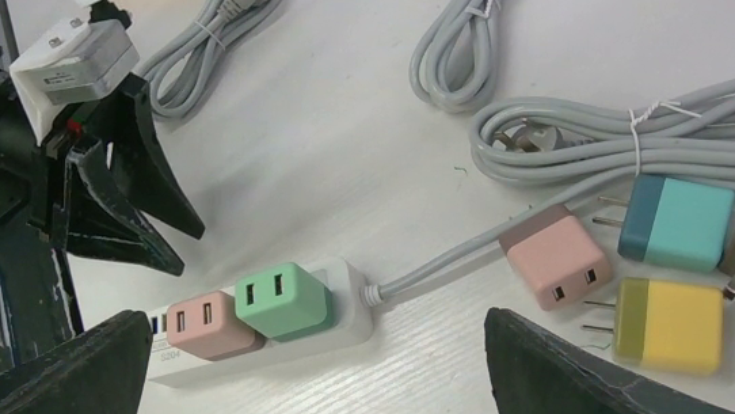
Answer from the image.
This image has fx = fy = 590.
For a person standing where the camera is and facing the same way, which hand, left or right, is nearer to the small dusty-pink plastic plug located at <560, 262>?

right

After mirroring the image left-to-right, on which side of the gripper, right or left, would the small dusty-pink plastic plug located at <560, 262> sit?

left

